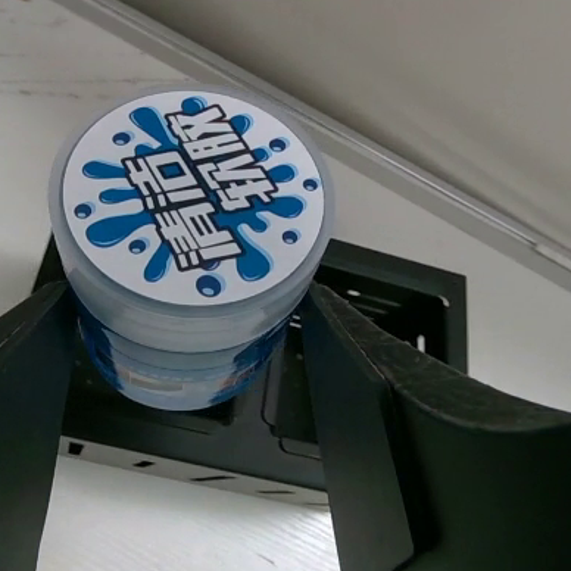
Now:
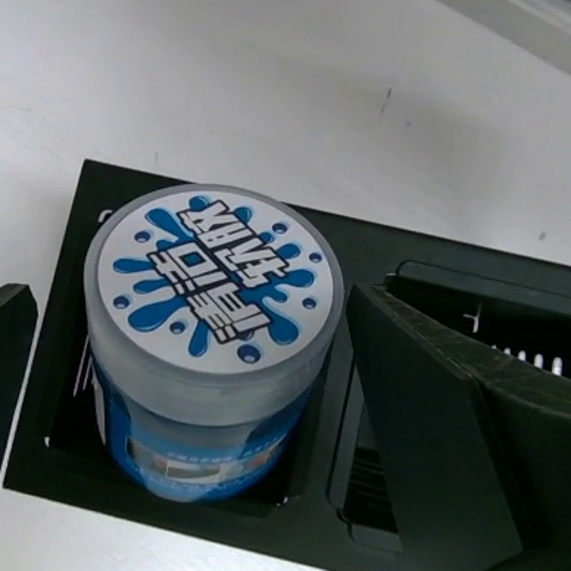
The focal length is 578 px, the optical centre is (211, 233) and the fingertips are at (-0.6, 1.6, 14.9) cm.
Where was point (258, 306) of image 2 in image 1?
[231, 233]
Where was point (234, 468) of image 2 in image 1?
[197, 388]
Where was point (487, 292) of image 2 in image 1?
[361, 273]
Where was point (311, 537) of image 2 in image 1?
[250, 447]
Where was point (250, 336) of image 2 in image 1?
[215, 266]
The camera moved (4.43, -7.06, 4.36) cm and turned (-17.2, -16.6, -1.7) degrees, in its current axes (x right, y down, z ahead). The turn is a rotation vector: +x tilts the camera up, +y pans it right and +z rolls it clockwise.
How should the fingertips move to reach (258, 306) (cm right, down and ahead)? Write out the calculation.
In image 1: (231, 233)
Lens distortion: small
Without the rotation = (231, 233) rotated by (17.2, 16.6, 1.7) degrees = (415, 51)
Shift in y = 51 - 306 = -255 px
Pixels from centre = 51 - 233 = -182 px
Depth = (focal length * move down - pixels from centre * move ahead) / shift = (578 * (-7.06) - (-182) * 4.36) / (-255) = (-4080.68 - (-793.52)) / (-255) = -3287.16 / (-255) = 12.9 cm
Right of the camera = (x - centre x) * depth / focal length = (258 - 211) * 12.9 / 578 = 1.0 cm
Down from the camera = (y - centre y) * depth / focal length = (306 - 233) * 12.9 / 578 = 1.6 cm
From the fingertips = (right, down, depth) - fingertips = (1.0, 1.6, 12.9) - (-0.6, 1.6, 14.9) = (1.6, 0.0, -2.0) cm
If I closed now, would that point be between the fingertips? maybe
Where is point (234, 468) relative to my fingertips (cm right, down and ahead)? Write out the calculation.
In image 1: (197, 388)
Lens distortion: small
Without the rotation = (197, 388) rotated by (17.2, 16.6, 1.7) degrees = (365, 214)
Shift in y = 214 - 468 = -254 px
Pixels from centre = 214 - 233 = -19 px
Depth = (focal length * move down - pixels from centre * move ahead) / shift = (578 * (-7.06) - (-19) * 4.36) / (-254) = (-4080.68 - (-82.84)) / (-254) = -3997.84 / (-254) = 15.7 cm
Right of the camera = (x - centre x) * depth / focal length = (234 - 211) * 15.7 / 578 = 0.6 cm
Down from the camera = (y - centre y) * depth / focal length = (468 - 233) * 15.7 / 578 = 6.4 cm
From the fingertips = (right, down, depth) - fingertips = (0.6, 6.4, 15.7) - (-0.6, 1.6, 14.9) = (1.2, 4.8, 0.8) cm
If I closed now, would that point be between the fingertips? no
